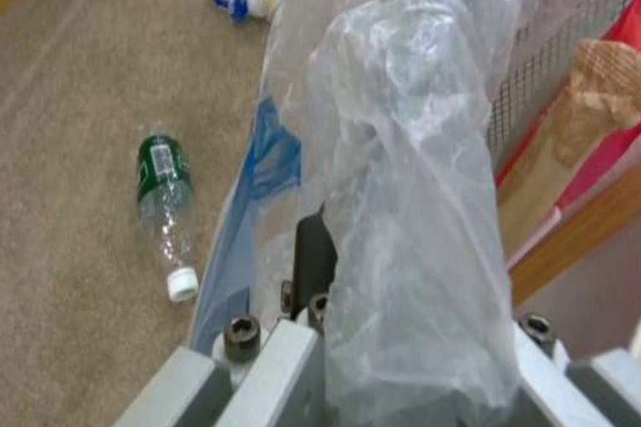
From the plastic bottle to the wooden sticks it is 39.6 centimetres.
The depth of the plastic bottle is 43.4 centimetres.
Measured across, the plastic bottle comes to 5.5 centimetres.
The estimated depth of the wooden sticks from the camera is 13.9 centimetres.
